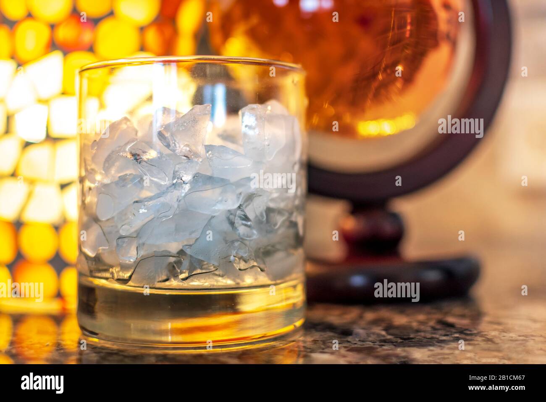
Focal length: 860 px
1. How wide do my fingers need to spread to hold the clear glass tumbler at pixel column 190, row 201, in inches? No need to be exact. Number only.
3
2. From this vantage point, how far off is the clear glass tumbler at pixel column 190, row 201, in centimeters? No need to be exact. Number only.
30
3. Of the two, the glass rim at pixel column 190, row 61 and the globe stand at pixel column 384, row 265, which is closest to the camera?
glass rim
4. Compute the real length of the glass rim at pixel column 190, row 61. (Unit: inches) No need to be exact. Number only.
3
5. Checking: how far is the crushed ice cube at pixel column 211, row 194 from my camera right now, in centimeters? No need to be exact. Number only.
30
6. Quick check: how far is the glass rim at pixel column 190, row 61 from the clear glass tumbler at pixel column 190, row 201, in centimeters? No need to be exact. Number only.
5
